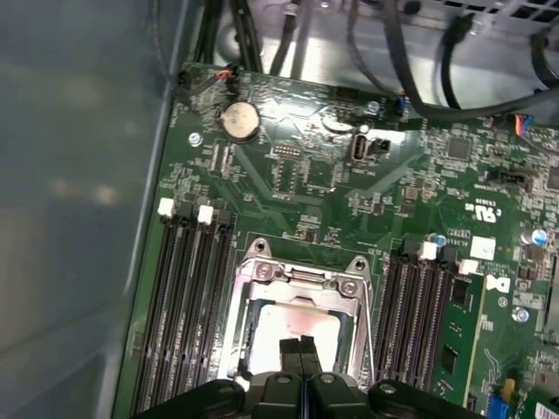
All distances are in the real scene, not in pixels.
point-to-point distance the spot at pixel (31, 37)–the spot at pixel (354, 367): 19 centimetres
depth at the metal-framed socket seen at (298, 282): 18 centimetres
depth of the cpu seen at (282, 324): 18 centimetres
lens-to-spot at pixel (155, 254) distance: 19 centimetres
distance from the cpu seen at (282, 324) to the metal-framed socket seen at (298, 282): 2 centimetres
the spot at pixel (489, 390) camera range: 19 centimetres
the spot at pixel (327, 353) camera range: 18 centimetres
